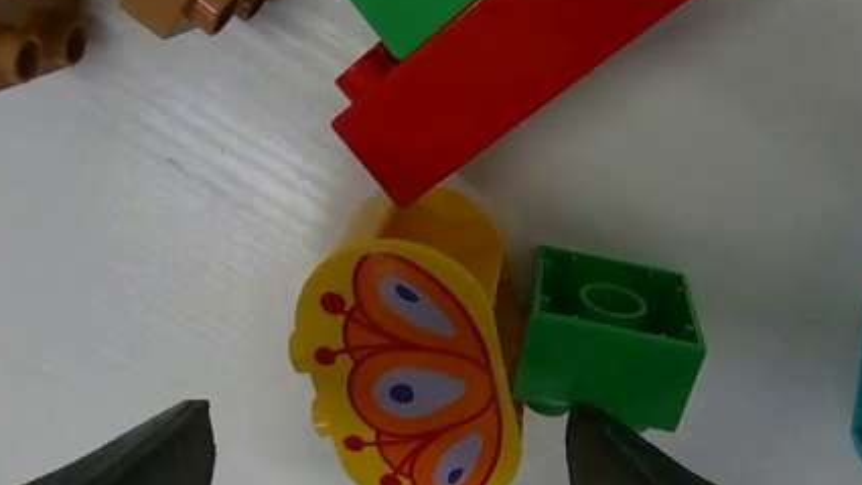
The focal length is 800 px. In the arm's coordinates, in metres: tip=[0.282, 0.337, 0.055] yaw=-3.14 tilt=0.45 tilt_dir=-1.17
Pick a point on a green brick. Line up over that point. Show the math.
Green brick: at (613, 345)
Where the gripper would land: (394, 402)
Error right in the picture ≈ 0.040 m
Error up in the picture ≈ 0.016 m
Picture right, in the arm's axes = (cos(yaw), sin(yaw)) = (cos(-3.14), sin(-3.14)) = (-1.000, -0.002)
Picture up, in the arm's axes = (-sin(yaw), cos(yaw)) = (0.002, -1.000)
Move = error right × picture right + error up × picture up = 0.040 × (-1.000, -0.002) + 0.016 × (0.002, -1.000) = (-0.040, -0.016) m
Goal = tip + move = (0.282, 0.337) + (-0.040, -0.016) = (0.242, 0.321) m
Distance to move = √((-0.040)² + (-0.016)²) = 0.043 m
Already lined up (within 0.02 m)? 0.043 ≥ 0.02, so no
